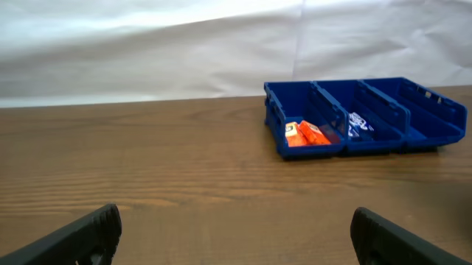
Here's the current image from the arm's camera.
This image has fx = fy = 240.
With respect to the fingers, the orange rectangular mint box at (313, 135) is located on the right.
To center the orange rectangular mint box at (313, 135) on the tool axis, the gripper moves 11.6 cm right and 10.2 cm down.
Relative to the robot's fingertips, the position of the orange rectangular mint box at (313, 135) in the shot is higher.
